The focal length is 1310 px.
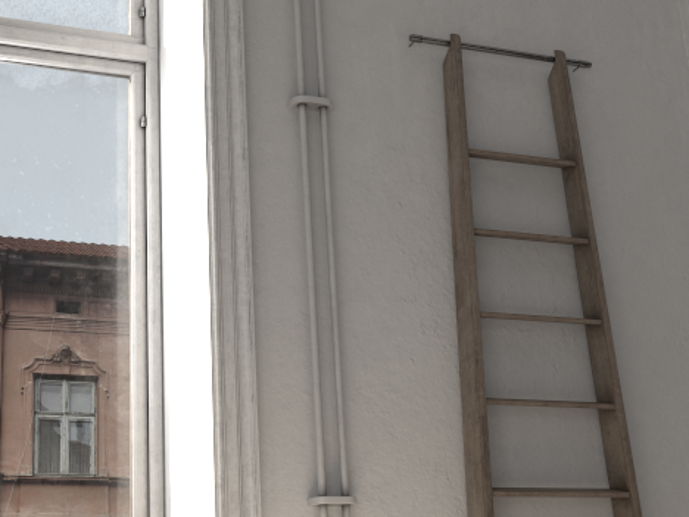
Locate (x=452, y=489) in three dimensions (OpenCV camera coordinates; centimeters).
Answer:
(30, 64, 366)

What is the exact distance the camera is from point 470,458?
366 centimetres

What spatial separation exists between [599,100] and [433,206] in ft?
2.59

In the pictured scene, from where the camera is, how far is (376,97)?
396 cm

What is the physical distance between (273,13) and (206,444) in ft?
4.30

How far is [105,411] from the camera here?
385 centimetres

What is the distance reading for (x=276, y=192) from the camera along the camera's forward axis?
372 cm

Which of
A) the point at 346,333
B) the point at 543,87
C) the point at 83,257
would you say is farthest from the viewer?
the point at 543,87

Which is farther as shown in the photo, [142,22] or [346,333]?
[142,22]

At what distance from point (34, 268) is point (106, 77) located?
0.70 metres

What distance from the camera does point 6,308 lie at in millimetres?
3825

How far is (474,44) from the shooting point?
410 cm

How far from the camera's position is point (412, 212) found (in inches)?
153

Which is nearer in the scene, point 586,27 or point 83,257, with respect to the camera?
point 83,257

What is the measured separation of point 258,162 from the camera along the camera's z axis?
373cm

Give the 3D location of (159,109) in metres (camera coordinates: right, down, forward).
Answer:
(-0.59, -0.48, 4.18)

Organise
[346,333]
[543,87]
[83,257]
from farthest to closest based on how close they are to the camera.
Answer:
[543,87] → [83,257] → [346,333]

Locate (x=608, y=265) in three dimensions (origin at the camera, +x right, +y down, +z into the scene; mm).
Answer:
(829, 23, 4120)

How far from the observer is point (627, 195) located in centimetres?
424

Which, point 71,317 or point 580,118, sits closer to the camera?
point 71,317

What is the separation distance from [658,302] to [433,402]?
0.90 metres

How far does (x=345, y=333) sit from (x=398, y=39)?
993 millimetres

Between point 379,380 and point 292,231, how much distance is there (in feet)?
1.59
